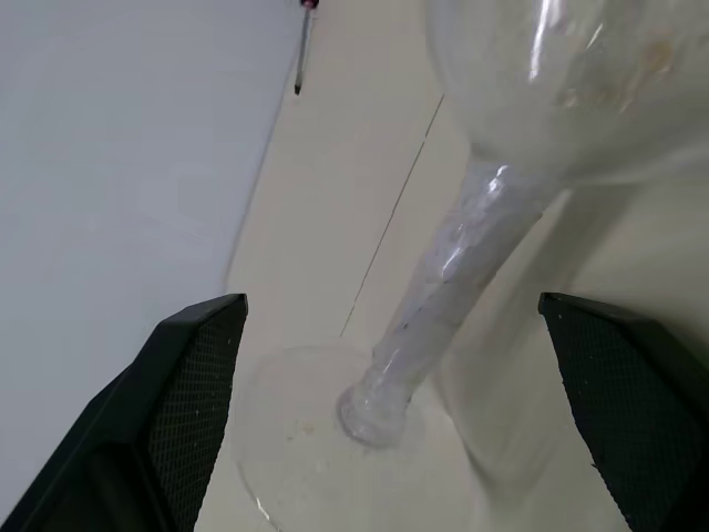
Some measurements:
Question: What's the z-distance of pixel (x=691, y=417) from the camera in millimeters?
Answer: 61 mm.

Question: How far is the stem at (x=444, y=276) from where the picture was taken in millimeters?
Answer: 101 mm.

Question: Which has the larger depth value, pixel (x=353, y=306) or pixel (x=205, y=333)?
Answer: Pixel (x=353, y=306).

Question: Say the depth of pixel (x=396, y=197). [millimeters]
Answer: 224 mm.

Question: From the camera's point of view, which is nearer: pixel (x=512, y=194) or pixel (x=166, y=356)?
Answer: Pixel (x=166, y=356).

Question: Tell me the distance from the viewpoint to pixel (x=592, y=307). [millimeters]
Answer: 85 mm.

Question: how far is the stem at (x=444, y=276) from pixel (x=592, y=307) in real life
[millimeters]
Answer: 31 mm.

